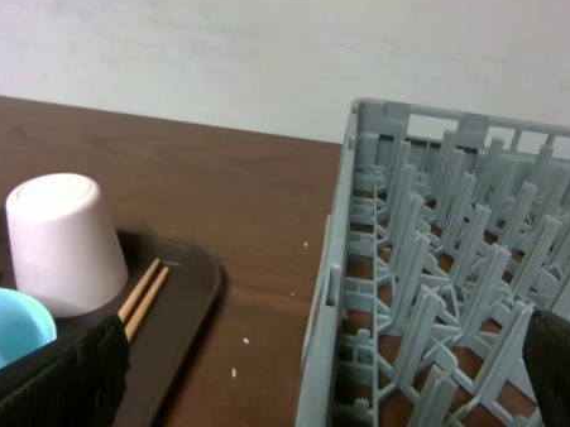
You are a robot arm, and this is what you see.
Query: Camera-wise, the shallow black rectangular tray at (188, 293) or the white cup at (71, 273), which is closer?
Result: white cup
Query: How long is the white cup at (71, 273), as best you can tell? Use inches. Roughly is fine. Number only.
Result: 4
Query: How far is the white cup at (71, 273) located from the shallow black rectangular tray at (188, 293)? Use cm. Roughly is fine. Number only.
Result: 8
